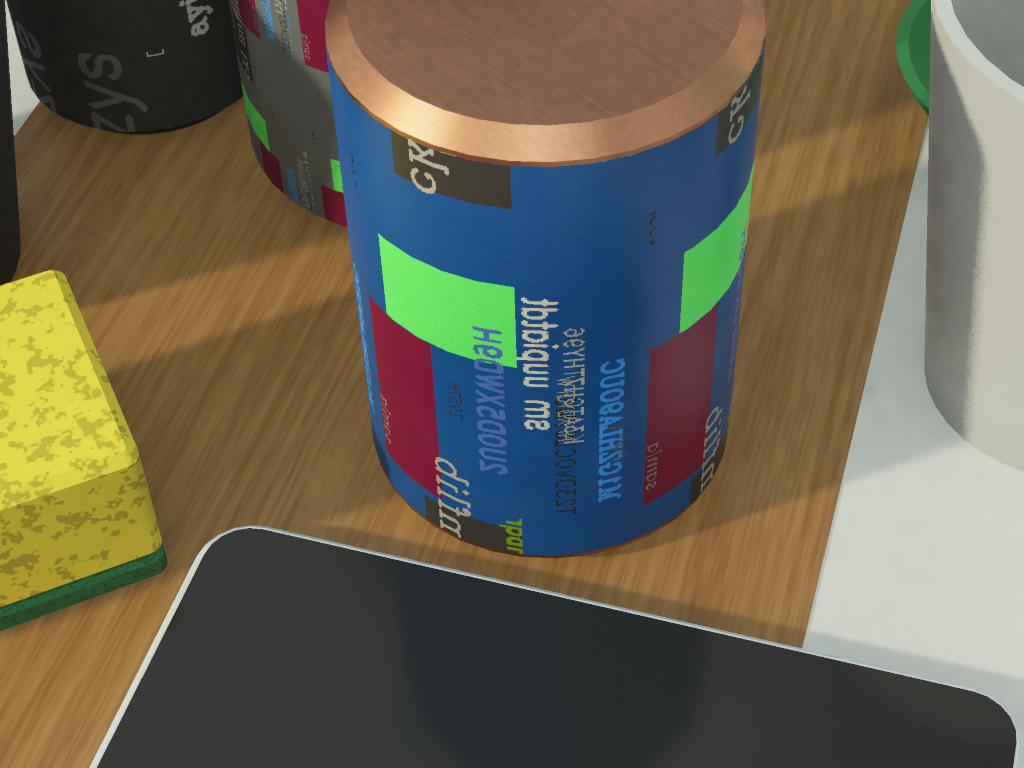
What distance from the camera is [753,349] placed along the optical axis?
0.410m

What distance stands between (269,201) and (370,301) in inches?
4.39

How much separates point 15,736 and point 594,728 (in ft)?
0.352

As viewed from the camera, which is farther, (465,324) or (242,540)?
(242,540)

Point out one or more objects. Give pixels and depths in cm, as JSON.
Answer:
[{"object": "can", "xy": [547, 254], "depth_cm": 30.8}]

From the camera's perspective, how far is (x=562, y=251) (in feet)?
1.009

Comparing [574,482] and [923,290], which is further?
[923,290]

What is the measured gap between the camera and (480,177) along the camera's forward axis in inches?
11.72

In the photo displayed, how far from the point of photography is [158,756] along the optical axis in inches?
13.24

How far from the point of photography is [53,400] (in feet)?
1.169

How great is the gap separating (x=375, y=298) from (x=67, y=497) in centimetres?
6.8

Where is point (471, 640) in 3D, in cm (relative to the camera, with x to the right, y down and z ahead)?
(-0.8, 4.8, 35.1)

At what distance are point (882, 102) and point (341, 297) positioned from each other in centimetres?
14.5

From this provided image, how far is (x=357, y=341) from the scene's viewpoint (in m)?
0.415

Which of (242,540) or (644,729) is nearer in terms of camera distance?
(644,729)

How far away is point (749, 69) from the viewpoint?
1.007 feet

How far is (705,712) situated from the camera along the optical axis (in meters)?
0.340

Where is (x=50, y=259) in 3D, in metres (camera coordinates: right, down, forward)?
(-0.106, -0.029, 0.435)
